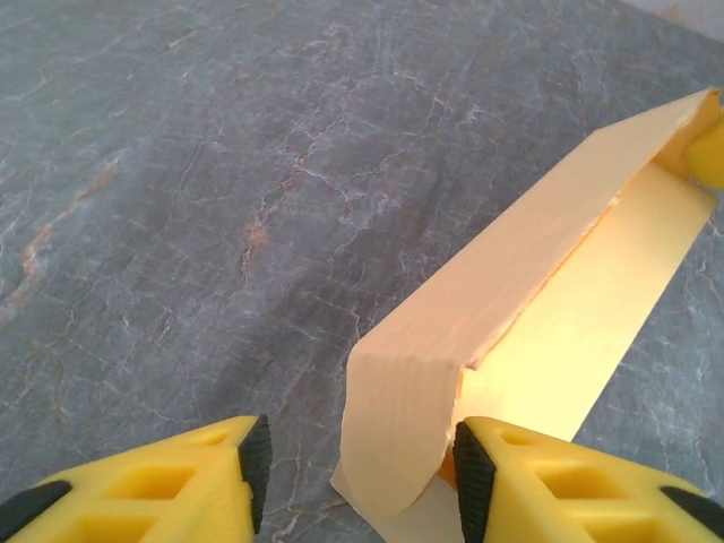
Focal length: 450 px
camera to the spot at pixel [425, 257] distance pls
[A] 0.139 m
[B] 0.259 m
[B] 0.259 m
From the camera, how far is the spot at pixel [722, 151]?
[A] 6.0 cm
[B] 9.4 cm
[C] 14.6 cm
[C] 14.6 cm
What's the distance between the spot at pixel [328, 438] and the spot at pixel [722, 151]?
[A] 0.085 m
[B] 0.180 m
[B] 0.180 m
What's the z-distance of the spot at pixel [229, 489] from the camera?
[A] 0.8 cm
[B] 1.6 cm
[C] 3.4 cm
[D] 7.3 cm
[D] 7.3 cm
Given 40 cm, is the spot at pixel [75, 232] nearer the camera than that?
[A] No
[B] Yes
[B] Yes
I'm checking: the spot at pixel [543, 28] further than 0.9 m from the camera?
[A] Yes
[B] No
[B] No
